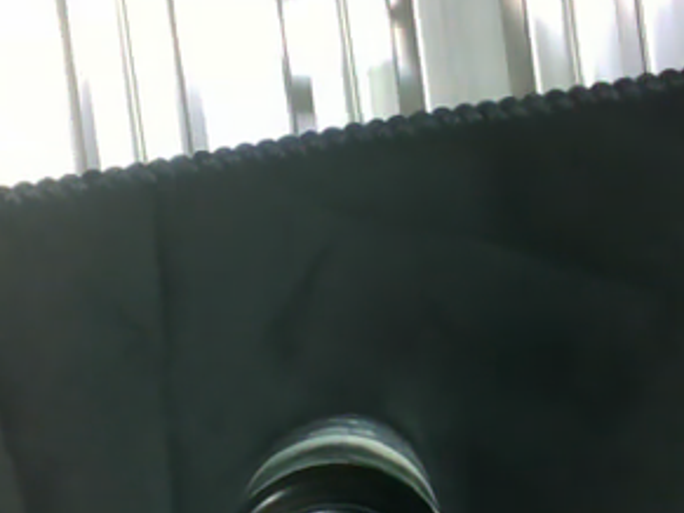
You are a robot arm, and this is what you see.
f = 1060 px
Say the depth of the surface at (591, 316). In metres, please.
0.376 m

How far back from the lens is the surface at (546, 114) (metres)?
0.381 m

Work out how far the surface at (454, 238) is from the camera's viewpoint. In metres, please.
0.380 m

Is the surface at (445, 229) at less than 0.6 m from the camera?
yes

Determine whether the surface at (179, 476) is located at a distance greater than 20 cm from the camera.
yes

